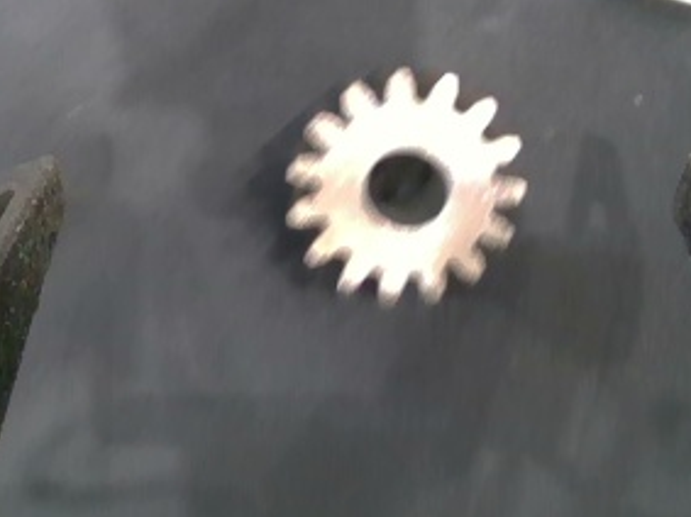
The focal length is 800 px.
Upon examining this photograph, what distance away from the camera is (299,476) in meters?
0.185

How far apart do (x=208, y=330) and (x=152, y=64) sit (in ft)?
0.191

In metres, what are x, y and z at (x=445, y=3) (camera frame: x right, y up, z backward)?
(0.019, 0.050, -0.154)

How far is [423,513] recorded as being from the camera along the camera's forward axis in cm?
18.9

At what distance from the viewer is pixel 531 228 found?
0.170m

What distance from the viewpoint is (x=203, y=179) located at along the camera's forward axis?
16.3 cm

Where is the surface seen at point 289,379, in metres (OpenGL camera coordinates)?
(-0.013, -0.027, -0.178)

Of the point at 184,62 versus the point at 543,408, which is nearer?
the point at 184,62

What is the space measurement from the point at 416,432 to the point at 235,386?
0.138ft

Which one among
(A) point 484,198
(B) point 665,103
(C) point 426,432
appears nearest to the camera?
(A) point 484,198

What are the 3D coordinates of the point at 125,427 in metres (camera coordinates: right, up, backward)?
(-0.050, -0.039, -0.180)

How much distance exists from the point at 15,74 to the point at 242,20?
4.7cm

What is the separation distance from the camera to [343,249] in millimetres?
145

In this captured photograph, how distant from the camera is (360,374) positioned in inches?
7.01

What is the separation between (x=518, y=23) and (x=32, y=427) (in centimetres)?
13.7

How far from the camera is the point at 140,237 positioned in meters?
0.166

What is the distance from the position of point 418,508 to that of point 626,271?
7.2 centimetres

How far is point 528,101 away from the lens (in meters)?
0.161

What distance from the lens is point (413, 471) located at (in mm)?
186

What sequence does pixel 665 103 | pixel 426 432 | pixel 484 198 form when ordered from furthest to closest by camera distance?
pixel 426 432 > pixel 665 103 > pixel 484 198

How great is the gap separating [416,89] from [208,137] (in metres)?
0.043

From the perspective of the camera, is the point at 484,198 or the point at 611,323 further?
the point at 611,323

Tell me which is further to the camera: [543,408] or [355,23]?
[543,408]
